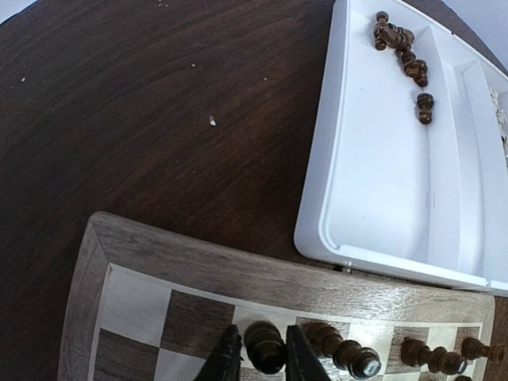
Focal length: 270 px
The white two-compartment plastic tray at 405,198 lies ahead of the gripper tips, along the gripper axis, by 9.8 centimetres.
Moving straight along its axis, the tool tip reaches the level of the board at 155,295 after 2.0 centimetres.
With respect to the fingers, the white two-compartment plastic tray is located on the right.
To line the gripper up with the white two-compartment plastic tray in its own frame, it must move 1.4 centimetres up.
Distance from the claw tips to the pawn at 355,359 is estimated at 3.5 centimetres.
